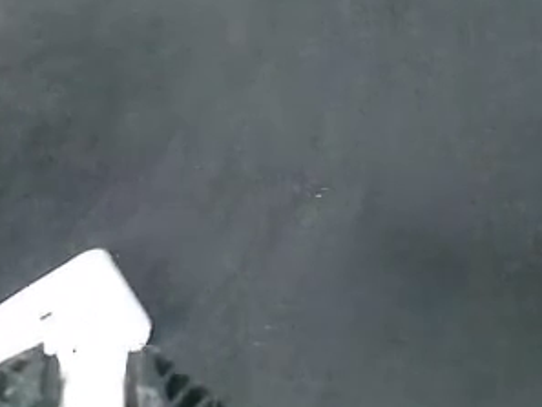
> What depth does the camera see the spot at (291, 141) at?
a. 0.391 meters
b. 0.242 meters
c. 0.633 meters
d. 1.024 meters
b
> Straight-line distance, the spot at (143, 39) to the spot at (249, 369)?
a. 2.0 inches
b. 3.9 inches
b
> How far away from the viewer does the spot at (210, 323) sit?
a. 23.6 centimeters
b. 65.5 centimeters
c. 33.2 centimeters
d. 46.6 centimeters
a
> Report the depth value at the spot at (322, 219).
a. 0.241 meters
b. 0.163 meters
a
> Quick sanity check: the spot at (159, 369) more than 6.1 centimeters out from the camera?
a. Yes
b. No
a
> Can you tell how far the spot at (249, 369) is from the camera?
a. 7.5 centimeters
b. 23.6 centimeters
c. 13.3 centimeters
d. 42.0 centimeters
b
